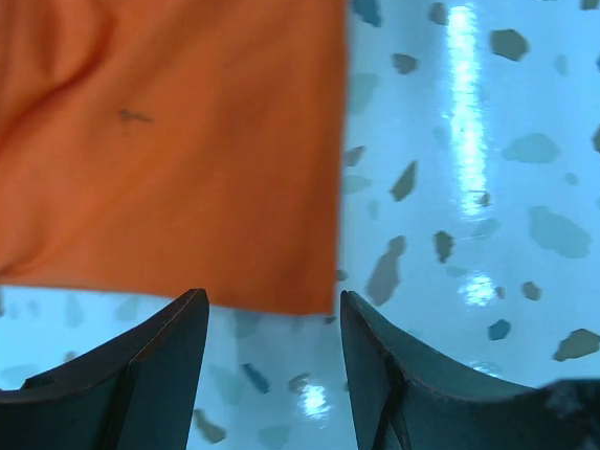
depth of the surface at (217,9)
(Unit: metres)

0.164

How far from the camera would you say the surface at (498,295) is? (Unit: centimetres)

16.9

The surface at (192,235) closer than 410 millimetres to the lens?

Yes.

